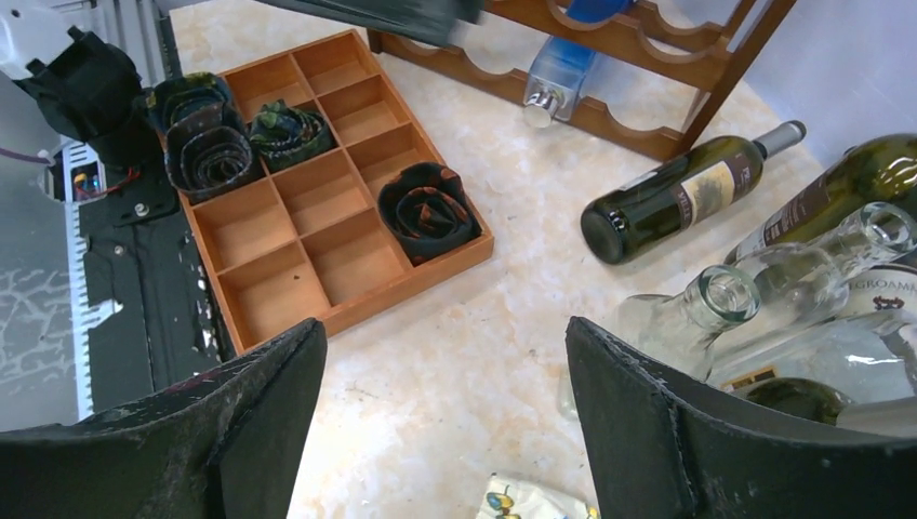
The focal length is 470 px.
If someone who confuses left with right were asked to point at the object on the right here, which would they point at, the wine bottle at 708,177 or the blue bottle at 565,62?
the blue bottle
If a person looks straight into the lens, is the blue bottle at 565,62 on their right side relative to the wine bottle at 708,177?
yes
If the robot must leave behind whichever item appears nearer the bottom of the photo, which of the blue bottle at 565,62 or the wine bottle at 708,177 does it take?
the blue bottle
